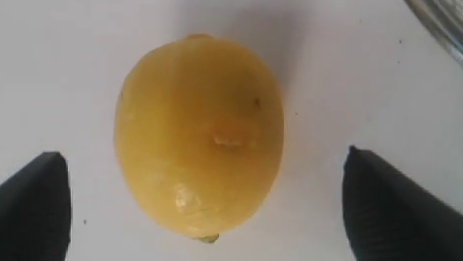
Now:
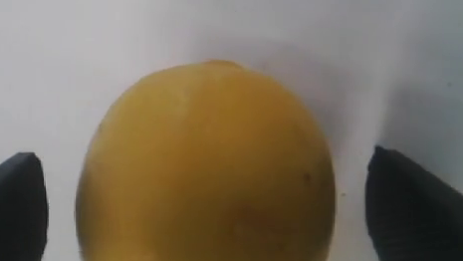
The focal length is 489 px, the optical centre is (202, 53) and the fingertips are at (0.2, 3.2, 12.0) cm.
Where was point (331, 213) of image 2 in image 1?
[280, 128]
